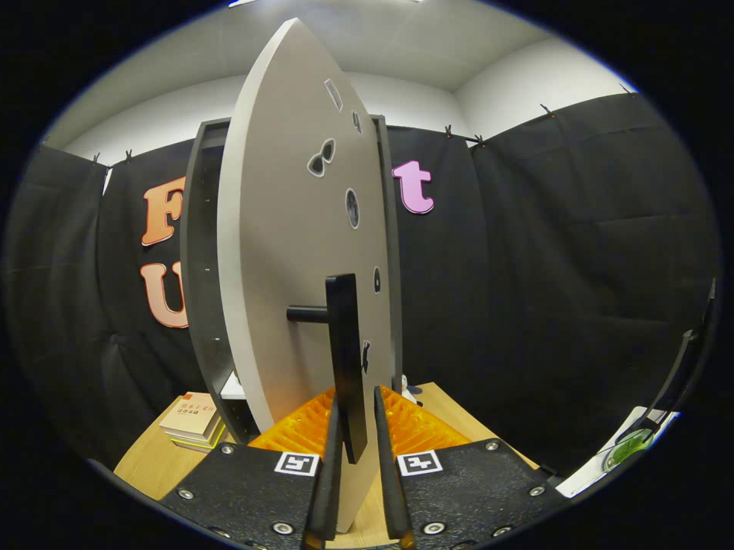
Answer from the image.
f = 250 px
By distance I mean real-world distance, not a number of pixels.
point-to-point distance the spot at 504,146–the spot at 450,343	0.997 m
viewer distance to the spot at 150,292	0.756 m
the spot at 298,427 distance from the spot at 551,396	1.051 m
camera depth of the spot at 450,343	0.940 m
the spot at 551,396 depth from viewpoint	0.660 m
